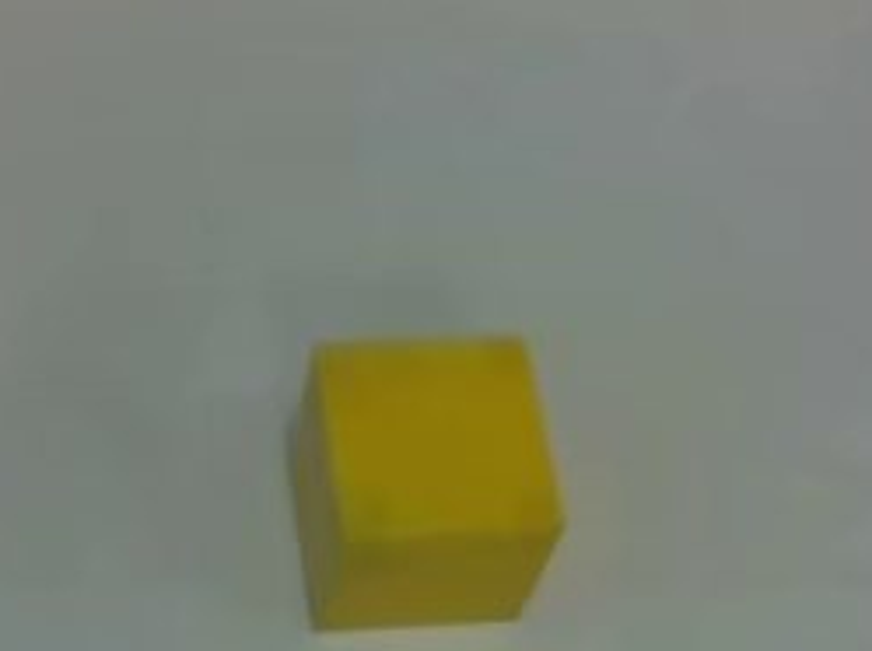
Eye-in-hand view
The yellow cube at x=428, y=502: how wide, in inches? Approximately 1.9 inches.
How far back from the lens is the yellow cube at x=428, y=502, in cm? Approximately 35.5 centimetres.
